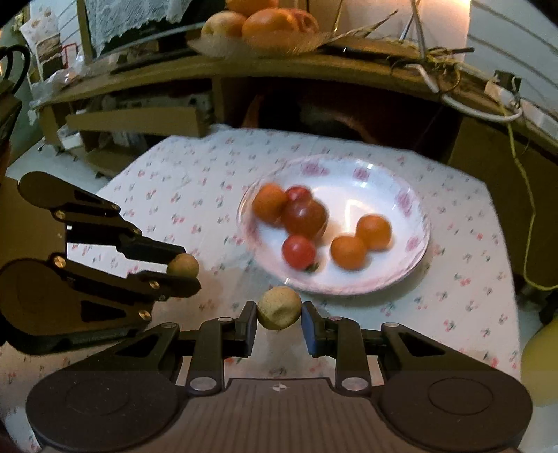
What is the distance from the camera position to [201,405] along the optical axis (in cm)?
4.7

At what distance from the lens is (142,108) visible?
427 millimetres

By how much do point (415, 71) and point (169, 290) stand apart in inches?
17.03

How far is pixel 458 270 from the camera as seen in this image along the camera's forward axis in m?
0.212

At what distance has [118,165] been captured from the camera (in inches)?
25.35

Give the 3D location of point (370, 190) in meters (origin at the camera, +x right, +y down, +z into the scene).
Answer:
(0.099, -0.061, 0.273)

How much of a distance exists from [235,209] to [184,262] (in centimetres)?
12.6

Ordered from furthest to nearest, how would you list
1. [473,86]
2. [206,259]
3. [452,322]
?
1. [473,86]
2. [206,259]
3. [452,322]

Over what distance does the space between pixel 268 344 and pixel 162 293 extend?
0.092 m

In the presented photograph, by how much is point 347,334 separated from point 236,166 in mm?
306

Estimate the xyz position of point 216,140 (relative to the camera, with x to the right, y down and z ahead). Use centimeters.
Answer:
(-10.9, -17.6, 39.9)

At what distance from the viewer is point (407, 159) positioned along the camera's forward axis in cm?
32.6

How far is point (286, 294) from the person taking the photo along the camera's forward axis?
0.451 feet

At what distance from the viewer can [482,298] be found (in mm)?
189

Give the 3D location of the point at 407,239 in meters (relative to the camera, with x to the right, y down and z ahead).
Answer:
(0.116, -0.006, 0.220)

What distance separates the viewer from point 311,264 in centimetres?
21.8

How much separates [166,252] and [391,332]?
0.154 metres

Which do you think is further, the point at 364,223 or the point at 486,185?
the point at 486,185

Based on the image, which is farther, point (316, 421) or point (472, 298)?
point (472, 298)

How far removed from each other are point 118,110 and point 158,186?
34.9 cm

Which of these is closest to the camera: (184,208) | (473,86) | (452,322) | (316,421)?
(316,421)

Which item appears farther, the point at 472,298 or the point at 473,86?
the point at 473,86

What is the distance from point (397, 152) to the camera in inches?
13.28
